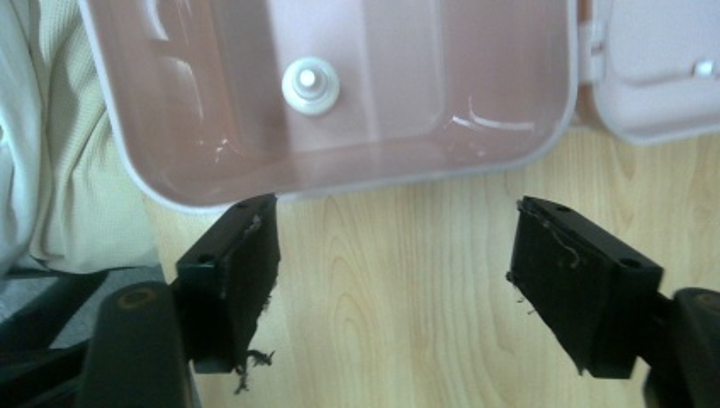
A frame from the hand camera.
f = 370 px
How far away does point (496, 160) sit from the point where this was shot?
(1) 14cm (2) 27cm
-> 1
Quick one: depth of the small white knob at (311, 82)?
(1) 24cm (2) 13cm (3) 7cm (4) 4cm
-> 1
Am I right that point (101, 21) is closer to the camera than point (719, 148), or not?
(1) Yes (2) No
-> 1
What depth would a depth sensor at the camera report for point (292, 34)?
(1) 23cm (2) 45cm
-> 1
